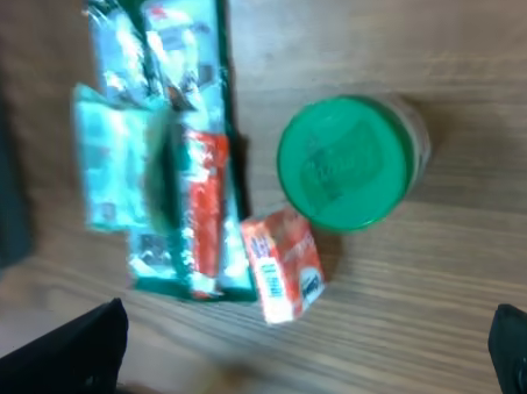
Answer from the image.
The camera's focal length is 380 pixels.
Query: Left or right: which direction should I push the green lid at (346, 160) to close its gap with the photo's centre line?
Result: left
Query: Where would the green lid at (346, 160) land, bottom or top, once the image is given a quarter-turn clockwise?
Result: bottom
